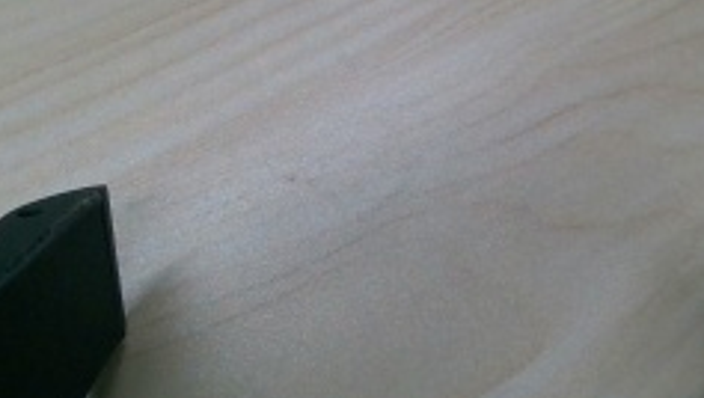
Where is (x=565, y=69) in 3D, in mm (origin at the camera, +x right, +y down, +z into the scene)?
(39, -24, 116)

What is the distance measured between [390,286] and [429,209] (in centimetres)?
1.5

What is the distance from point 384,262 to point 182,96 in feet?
0.157

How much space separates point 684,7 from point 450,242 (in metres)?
0.068

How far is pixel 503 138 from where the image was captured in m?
0.110

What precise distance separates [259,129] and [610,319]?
6.5 cm

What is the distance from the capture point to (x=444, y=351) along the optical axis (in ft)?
0.313

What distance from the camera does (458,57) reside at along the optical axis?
0.118m

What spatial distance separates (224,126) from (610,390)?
7.5 centimetres

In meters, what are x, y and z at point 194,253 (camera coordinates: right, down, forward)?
(-0.025, 0.009, 0.104)

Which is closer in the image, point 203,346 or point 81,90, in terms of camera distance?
point 203,346

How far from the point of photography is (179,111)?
0.115 meters

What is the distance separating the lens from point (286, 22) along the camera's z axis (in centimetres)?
12.3

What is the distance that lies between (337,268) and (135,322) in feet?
0.104

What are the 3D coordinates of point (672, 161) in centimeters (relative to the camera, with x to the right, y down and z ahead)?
(5.4, -0.6, 10.7)

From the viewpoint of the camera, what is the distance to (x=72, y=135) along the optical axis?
0.114 m

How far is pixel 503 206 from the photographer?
0.344 ft

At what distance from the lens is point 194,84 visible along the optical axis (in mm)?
118

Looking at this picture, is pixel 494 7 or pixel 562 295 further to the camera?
pixel 494 7

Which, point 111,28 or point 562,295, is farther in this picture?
point 111,28

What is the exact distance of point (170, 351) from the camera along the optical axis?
97mm
